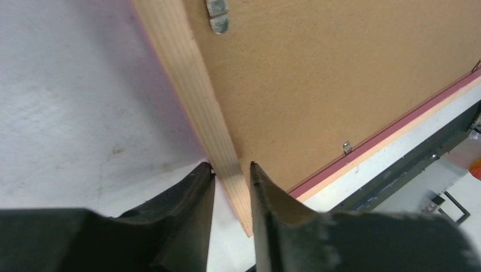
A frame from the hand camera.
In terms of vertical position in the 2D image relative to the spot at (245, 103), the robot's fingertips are further down.
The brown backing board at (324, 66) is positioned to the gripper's right.
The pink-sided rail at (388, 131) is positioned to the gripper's right.
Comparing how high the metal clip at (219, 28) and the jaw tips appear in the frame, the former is higher.
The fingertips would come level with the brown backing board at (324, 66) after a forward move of 6 cm.
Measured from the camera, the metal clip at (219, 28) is 11 cm away.
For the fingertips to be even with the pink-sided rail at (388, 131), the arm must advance 9 cm.
